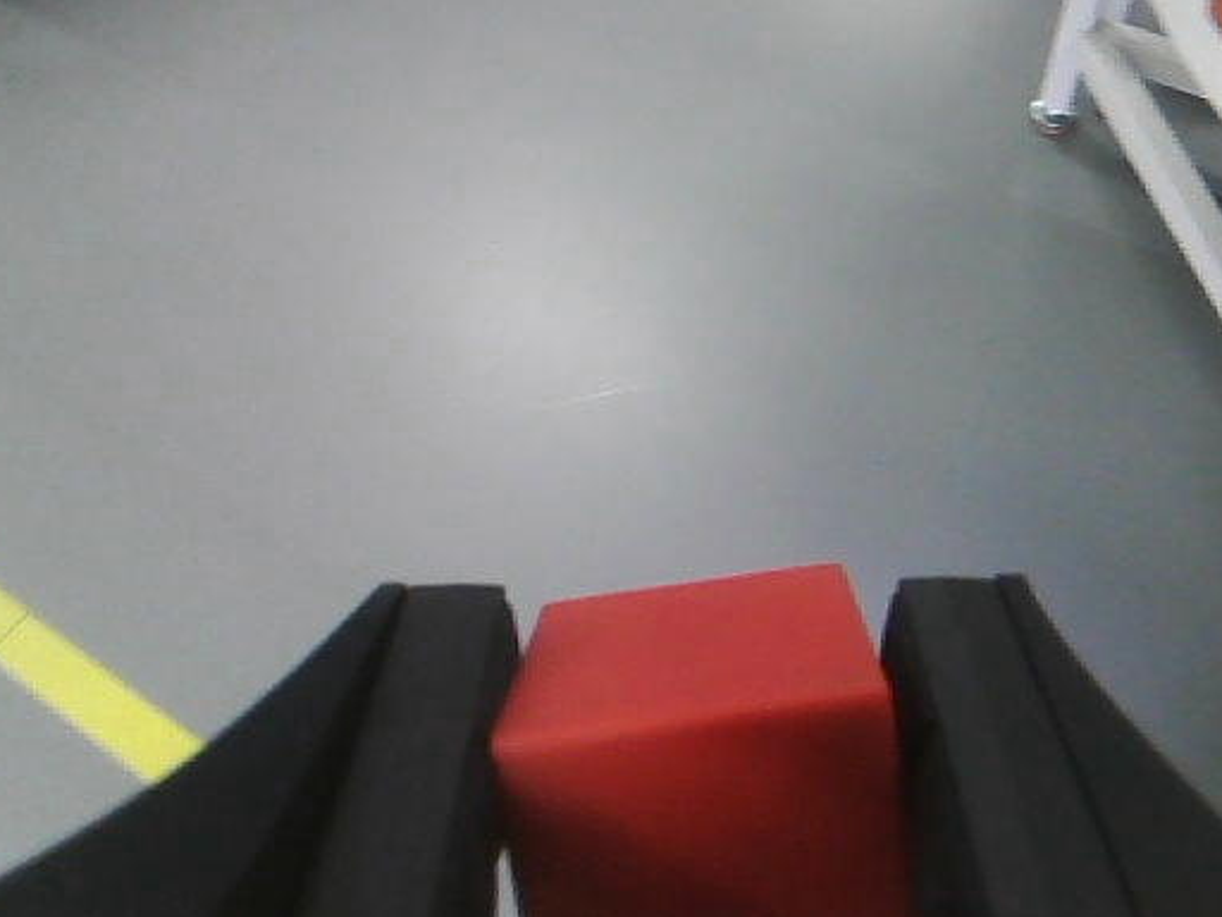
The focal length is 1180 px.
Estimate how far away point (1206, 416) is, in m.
1.329
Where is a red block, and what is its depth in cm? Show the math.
Location: (698, 741)
Opposite edges: (508, 820), (896, 772)
Apparent span = √((896 − 508)² + (820 − 772)²) = 391 px
Physical span ≈ 3.6 cm
Depth = focal length × physical span / apparent span = 1180 × 3.6 / 391 = 10.9 cm
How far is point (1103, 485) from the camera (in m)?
1.281
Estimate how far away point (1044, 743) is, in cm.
9.6
